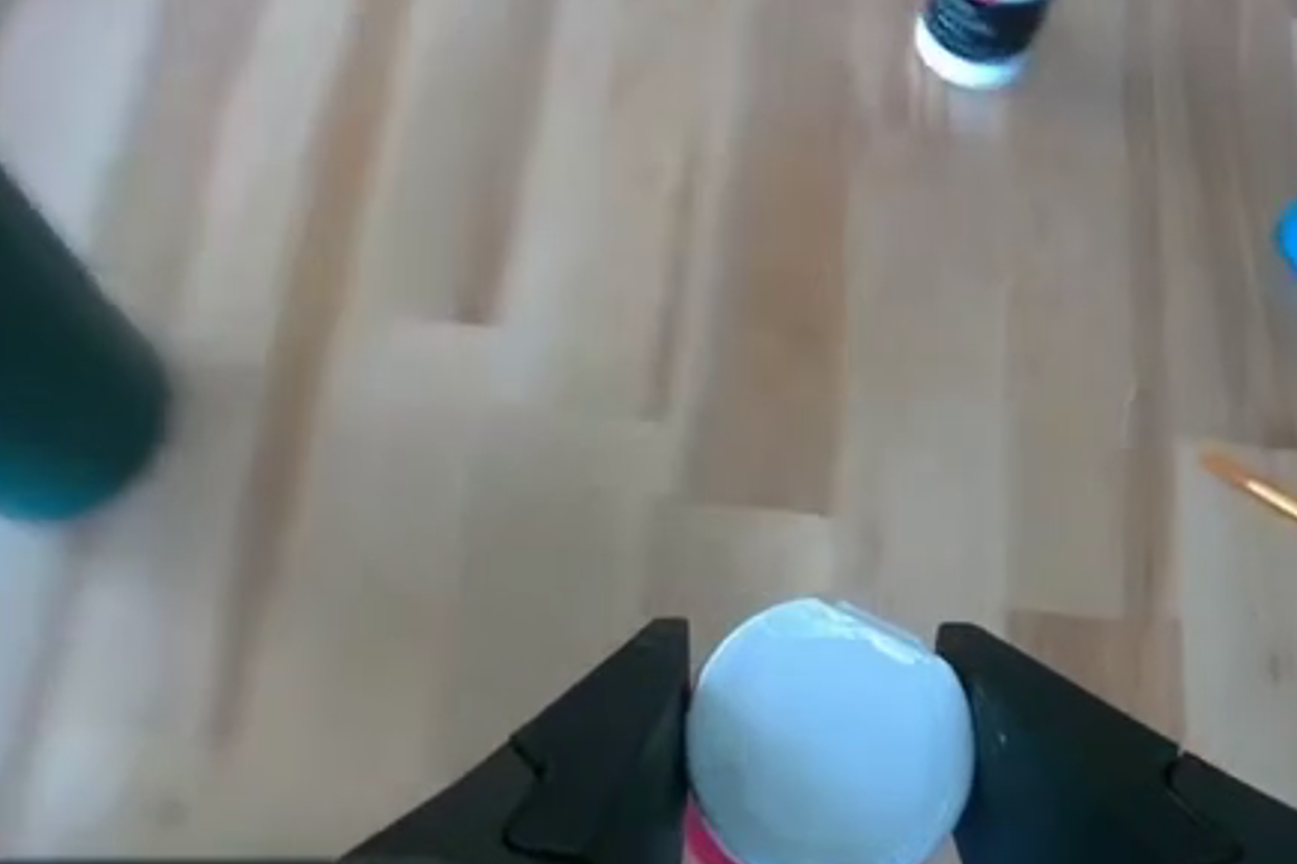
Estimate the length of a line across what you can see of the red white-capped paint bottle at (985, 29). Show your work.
True size ≈ 3.4 cm
Edges: (915, 29), (1035, 29)
Apparent size = 1035 - 915 = 120 px
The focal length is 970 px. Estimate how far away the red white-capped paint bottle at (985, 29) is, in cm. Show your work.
Distance from the camera = focal length · true size / apparent size = 970 · 3.4 / 120 = 27.5 cm
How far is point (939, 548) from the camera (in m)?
0.242
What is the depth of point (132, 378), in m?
0.226
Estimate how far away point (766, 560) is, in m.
0.240
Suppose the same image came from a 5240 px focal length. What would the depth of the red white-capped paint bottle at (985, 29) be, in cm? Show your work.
Distance from the camera = focal length · true size / apparent size = 5240 · 3.4 / 120 = 148.5 cm
